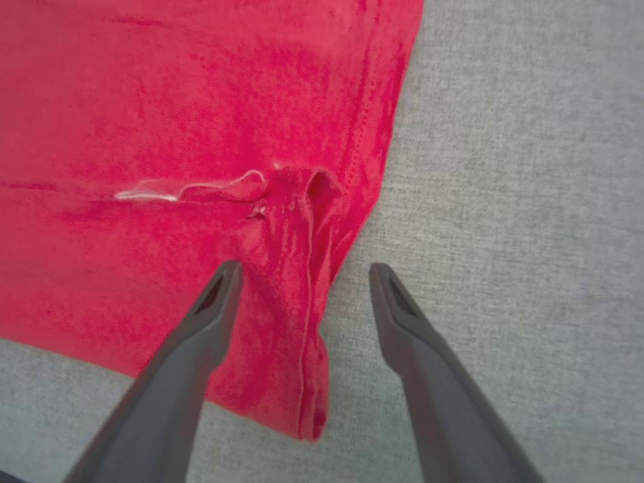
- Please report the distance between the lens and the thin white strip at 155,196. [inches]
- 5.1 in
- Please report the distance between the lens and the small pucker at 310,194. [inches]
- 4.7 in
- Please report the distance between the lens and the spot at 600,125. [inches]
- 4.9 in
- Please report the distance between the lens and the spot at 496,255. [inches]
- 4.8 in
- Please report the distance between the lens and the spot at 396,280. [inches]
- 3.8 in
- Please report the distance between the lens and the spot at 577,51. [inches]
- 5.1 in
